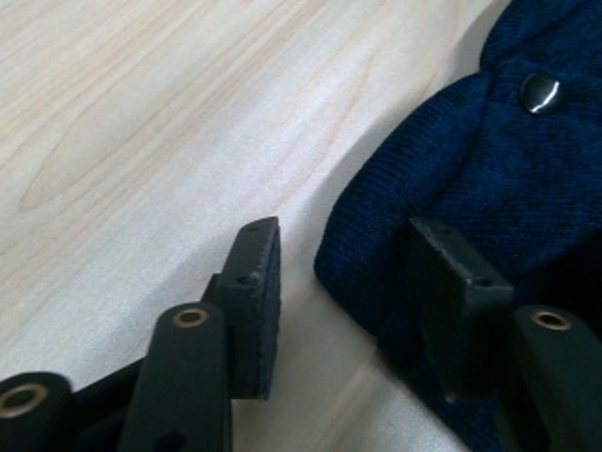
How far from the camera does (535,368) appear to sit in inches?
2.24

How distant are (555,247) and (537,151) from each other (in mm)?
28

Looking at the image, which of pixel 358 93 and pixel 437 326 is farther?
pixel 358 93

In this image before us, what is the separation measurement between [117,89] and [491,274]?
0.121m

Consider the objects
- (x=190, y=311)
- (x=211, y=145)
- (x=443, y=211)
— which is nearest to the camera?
(x=190, y=311)

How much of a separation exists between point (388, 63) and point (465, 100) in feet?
0.170

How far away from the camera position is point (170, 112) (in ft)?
0.423

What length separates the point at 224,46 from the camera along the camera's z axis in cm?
13.9

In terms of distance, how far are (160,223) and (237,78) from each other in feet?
0.179

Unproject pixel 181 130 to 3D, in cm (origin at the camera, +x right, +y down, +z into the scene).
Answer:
(-3.7, -2.9, 12.7)

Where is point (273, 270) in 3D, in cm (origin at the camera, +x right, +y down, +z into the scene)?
(-0.6, 0.9, 8.7)

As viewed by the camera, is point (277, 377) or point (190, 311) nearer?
point (190, 311)

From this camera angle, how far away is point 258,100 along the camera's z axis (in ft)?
0.436

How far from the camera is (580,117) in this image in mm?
112

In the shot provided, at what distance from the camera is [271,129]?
0.130 metres

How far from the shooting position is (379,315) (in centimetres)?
10.4

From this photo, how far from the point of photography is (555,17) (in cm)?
12.1
